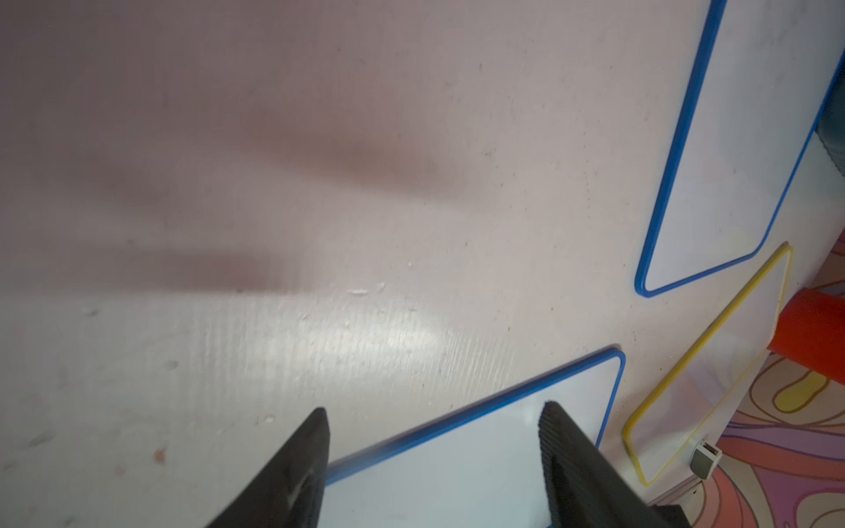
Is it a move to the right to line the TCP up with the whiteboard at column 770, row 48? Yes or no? Yes
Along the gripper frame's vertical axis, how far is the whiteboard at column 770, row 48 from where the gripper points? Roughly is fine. 12 cm up
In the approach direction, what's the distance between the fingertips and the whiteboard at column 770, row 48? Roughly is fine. 18 cm
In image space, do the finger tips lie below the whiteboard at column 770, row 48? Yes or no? Yes
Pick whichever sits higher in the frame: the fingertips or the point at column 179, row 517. The fingertips
